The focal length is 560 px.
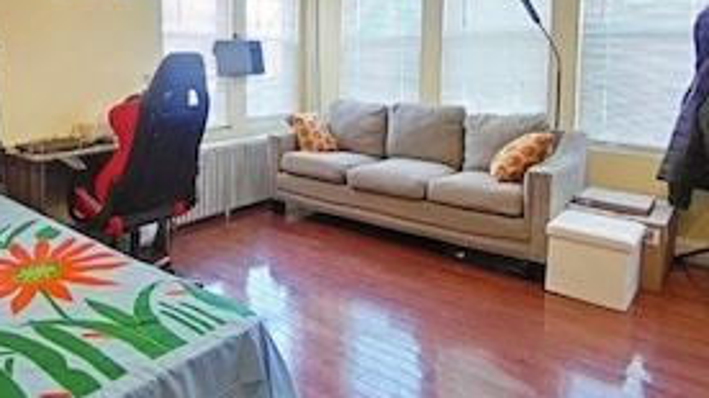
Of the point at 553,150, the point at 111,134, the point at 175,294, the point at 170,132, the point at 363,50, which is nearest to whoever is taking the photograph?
the point at 175,294

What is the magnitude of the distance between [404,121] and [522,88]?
2.86 ft

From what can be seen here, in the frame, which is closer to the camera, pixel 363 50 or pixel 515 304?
pixel 515 304

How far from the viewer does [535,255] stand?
3546 millimetres

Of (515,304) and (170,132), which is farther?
(515,304)

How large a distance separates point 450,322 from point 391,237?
1.30 metres

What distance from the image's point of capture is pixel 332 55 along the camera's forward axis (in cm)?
514

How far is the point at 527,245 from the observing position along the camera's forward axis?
3.56 m

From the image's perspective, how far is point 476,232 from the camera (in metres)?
3.71

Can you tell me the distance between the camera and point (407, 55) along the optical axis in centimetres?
476

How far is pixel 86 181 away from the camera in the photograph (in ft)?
9.09

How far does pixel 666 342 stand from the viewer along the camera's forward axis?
2983 mm

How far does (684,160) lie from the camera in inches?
139

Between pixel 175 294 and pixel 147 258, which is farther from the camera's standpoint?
pixel 147 258

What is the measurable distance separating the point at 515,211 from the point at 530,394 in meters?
1.28

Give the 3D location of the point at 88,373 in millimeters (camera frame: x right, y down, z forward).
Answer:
(-577, 366, 1170)

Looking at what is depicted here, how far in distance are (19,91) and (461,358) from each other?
2.68 metres

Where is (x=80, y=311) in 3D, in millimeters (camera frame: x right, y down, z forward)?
(-729, 293, 1411)

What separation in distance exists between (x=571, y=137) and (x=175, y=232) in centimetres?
274

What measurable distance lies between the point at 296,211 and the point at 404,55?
160 centimetres

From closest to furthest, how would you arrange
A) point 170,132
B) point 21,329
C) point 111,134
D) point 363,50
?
1. point 21,329
2. point 170,132
3. point 111,134
4. point 363,50

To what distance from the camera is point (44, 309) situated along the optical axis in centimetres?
141

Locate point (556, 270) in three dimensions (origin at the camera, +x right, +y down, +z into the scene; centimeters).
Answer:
(100, 33, 340)
